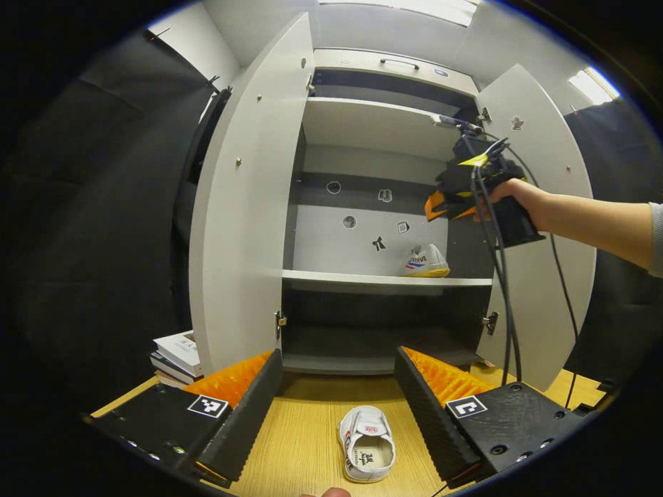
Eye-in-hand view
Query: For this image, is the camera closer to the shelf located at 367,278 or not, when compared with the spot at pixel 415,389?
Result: No.
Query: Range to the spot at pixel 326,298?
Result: 63.0 centimeters.
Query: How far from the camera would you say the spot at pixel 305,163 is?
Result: 64.2 centimeters.
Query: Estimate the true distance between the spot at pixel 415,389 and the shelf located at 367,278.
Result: 29.9 centimeters.
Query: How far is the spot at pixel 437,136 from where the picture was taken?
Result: 51.2 centimeters.
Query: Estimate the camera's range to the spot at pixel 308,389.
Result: 42.7 centimeters.
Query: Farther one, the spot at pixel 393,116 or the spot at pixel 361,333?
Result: The spot at pixel 361,333.
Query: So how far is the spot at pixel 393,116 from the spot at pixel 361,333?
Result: 63.8 centimeters.
